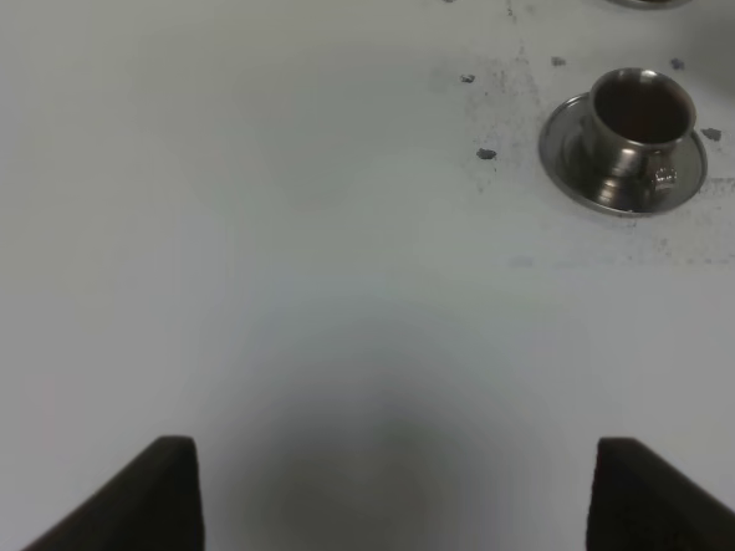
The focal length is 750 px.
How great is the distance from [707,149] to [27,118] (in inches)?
15.48

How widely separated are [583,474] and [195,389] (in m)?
0.183

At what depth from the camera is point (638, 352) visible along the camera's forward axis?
377mm

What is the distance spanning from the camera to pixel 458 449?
347 mm

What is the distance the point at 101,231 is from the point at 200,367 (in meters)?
0.096

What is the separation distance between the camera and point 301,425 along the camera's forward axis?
350 mm

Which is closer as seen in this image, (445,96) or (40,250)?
(40,250)

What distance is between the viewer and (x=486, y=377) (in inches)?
14.43

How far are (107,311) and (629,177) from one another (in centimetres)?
28.4

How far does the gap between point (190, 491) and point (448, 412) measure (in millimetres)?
252

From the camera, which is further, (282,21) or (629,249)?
(282,21)

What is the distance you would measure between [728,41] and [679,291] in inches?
8.04

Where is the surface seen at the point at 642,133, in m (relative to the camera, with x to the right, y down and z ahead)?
(0.151, -0.078, 0.416)

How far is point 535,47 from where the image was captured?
0.485m

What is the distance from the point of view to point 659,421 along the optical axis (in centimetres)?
35.9

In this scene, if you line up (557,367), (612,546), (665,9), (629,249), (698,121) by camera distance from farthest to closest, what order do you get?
(665,9) > (698,121) > (629,249) > (557,367) > (612,546)

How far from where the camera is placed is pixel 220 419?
0.349 meters

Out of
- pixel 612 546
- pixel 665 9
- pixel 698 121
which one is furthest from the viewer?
pixel 665 9

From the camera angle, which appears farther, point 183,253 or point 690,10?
point 690,10

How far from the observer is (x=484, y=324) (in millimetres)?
382

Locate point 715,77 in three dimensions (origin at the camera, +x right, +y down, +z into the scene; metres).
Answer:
(0.220, -0.125, 0.479)

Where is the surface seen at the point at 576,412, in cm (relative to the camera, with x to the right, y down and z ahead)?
(10.0, 6.5, 35.9)

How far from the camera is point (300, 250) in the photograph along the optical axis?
0.398m
